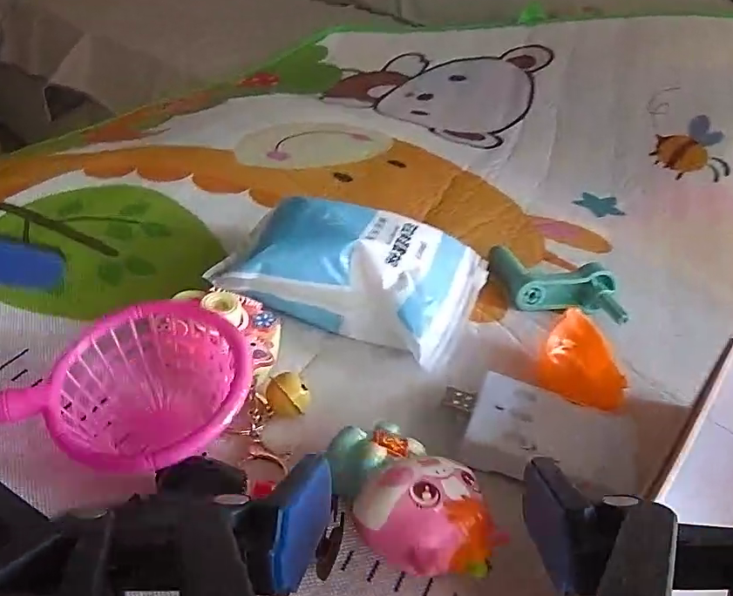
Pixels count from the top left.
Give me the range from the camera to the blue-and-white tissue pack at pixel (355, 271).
Roughly 0.31 meters.
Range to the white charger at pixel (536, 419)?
0.27 meters, roughly.
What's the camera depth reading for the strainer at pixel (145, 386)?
About 0.24 meters from the camera.
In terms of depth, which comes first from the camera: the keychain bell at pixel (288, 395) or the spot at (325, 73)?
That's the keychain bell at pixel (288, 395).
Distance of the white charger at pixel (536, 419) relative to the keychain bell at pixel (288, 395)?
They're about 0.11 meters apart.
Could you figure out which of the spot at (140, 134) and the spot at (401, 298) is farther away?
The spot at (140, 134) sits farther back.
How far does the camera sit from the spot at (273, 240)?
Close to 0.31 meters.
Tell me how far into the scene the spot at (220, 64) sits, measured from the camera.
Approximately 0.94 meters.
